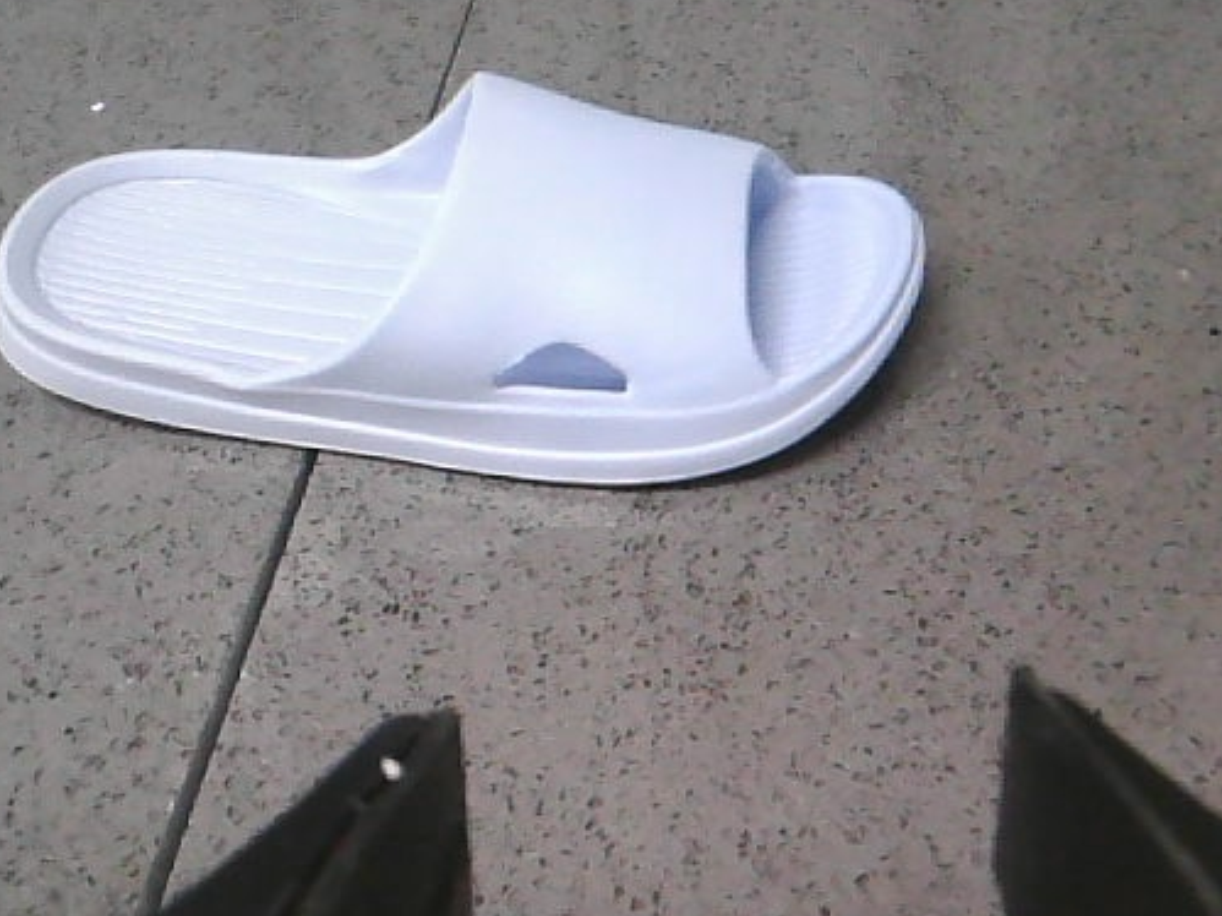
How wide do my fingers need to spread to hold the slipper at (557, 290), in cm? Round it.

Just about 10 cm.

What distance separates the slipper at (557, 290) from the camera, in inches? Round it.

I'd say 11 in.

